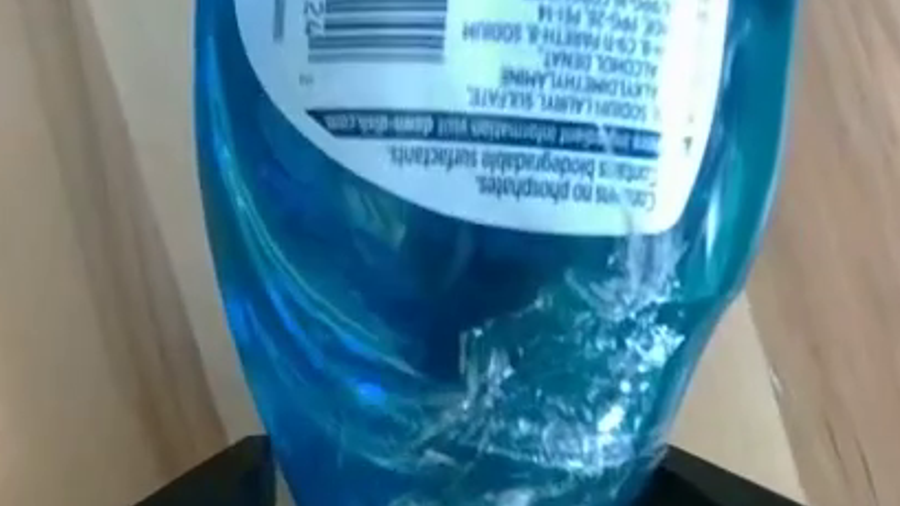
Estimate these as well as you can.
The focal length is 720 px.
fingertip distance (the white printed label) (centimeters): 6.0
